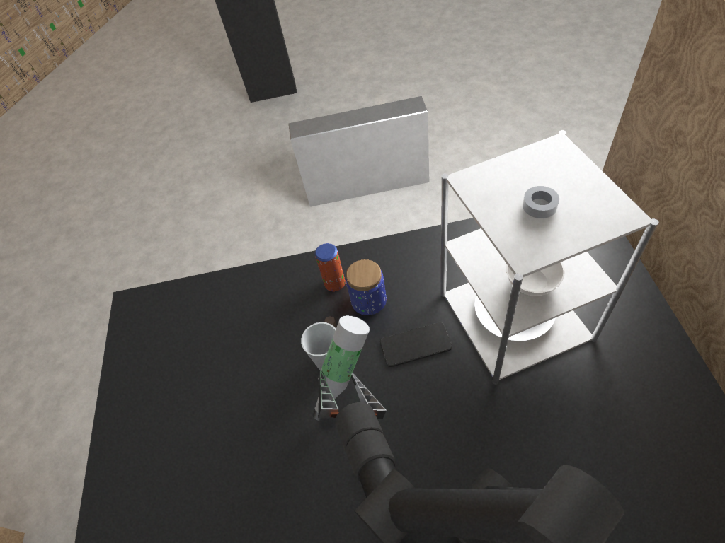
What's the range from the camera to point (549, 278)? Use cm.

That's 98.0 centimetres.

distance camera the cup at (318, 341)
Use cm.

It's about 113.8 centimetres away.

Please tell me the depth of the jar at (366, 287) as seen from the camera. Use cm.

It's roughly 112.7 centimetres from the lens.

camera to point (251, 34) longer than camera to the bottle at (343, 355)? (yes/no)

yes

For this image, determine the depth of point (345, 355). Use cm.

96.0 centimetres or so.

